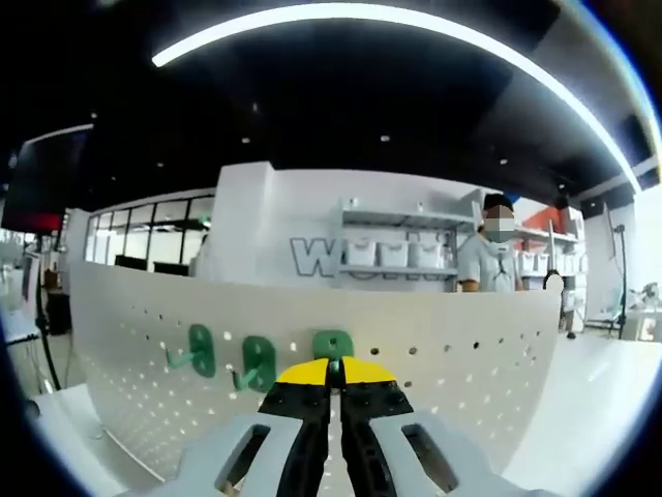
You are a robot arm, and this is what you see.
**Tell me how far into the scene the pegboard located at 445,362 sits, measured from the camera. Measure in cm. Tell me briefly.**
Its depth is about 13 cm.

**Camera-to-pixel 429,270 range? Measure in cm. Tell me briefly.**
It's roughly 198 cm from the lens.

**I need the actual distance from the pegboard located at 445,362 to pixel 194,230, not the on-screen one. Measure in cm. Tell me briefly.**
407 cm

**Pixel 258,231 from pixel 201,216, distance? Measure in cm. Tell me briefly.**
Looks like 169 cm.

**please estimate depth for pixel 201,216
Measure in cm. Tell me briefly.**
Estimated at 329 cm.

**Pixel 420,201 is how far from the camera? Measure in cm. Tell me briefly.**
Estimated at 265 cm.

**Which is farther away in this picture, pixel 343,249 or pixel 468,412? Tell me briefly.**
Pixel 343,249, it's more distant.

